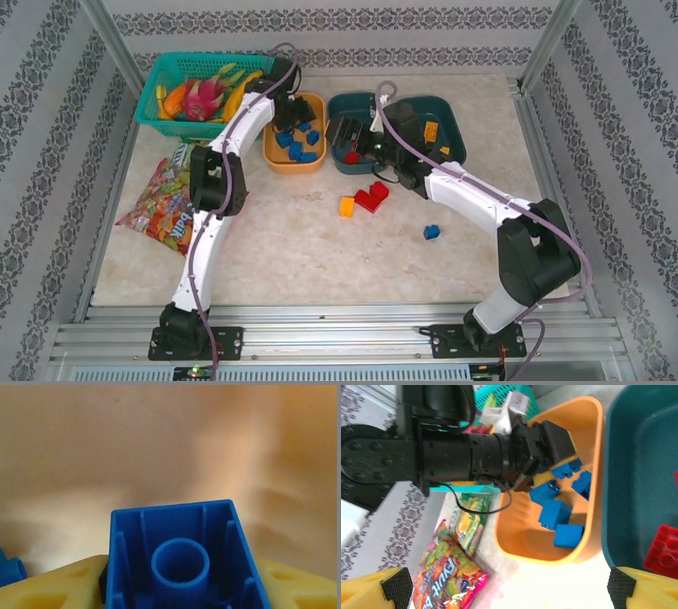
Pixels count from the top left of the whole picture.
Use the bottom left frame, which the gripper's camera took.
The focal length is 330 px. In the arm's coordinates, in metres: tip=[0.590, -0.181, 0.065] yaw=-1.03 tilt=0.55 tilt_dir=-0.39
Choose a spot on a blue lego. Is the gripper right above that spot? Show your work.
Blue lego: at (182, 572)
Where the gripper would land: (181, 573)
Offset right in the picture: about -0.002 m
Offset up in the picture: about 0.003 m
Picture right, in the arm's axes = (cos(yaw), sin(yaw)) = (cos(-1.03), sin(-1.03)) = (0.515, -0.857)
Picture up, in the arm's axes = (-sin(yaw), cos(yaw)) = (0.857, 0.515)
Move = offset right * picture right + offset up * picture up = -0.002 * (0.515, -0.857) + 0.003 * (0.857, 0.515) = (0.002, 0.003) m
Goal = tip + move = (0.590, -0.181) + (0.002, 0.003) = (0.592, -0.178) m
Distance to move = sqrt(0.002^2 + 0.003^2) = 0.004 m
Lined up (within 0.02 m)? 0.004 < 0.02, so yes
